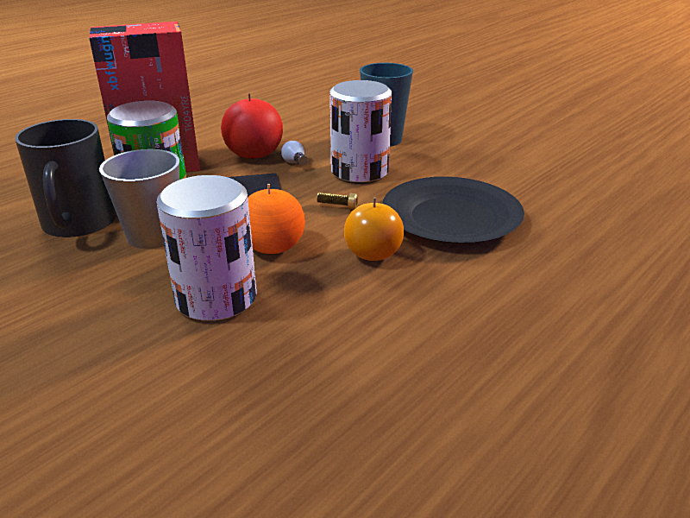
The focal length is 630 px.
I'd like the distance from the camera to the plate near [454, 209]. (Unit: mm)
724 mm.
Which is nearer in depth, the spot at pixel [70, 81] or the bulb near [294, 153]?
The bulb near [294, 153].
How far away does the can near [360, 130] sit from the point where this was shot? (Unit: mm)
748 mm.
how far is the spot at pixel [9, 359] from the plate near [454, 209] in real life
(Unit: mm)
470 mm.
